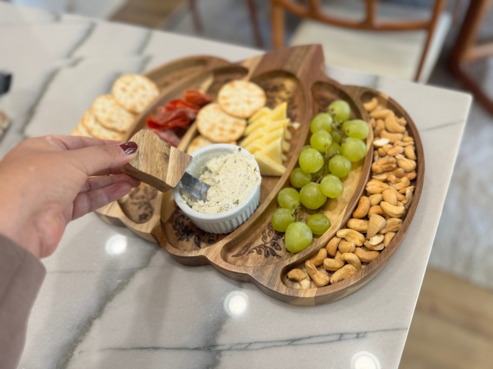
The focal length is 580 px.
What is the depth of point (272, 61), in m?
0.671
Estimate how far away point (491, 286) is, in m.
0.806
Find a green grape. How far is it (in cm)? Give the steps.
Pixel: (298, 237)
Edge pixels: (292, 252), (303, 223)
Apparent size = sqrt((303 - 292)^2 + (252 - 223)^2) = 31 px
Real size ≈ 2.8 cm
Distance from the camera = focal length * real size / apparent size = 580 * 2.8 / 31 = 52.4 cm
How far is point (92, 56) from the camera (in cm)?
77.7
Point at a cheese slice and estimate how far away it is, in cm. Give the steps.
Pixel: (268, 165)
Edge pixels: (254, 156), (282, 173)
Apparent size = sqrt((282 - 254)^2 + (173 - 156)^2) = 33 px
Real size ≈ 3.4 cm
Distance from the camera = focal length * real size / apparent size = 580 * 3.4 / 33 = 59.8 cm
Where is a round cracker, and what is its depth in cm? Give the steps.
Pixel: (219, 124)
Edge pixels: (197, 115), (242, 133)
Apparent size = sqrt((242 - 197)^2 + (133 - 115)^2) = 48 px
Real size ≈ 5.3 cm
Distance from the camera = focal length * real size / apparent size = 580 * 5.3 / 48 = 64.0 cm
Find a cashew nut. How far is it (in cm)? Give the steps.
Pixel: (351, 236)
Edge pixels: (337, 231), (364, 241)
Apparent size = sqrt((364 - 337)^2 + (241 - 231)^2) = 29 px
Real size ≈ 2.6 cm
Distance from the camera = focal length * real size / apparent size = 580 * 2.6 / 29 = 52.0 cm
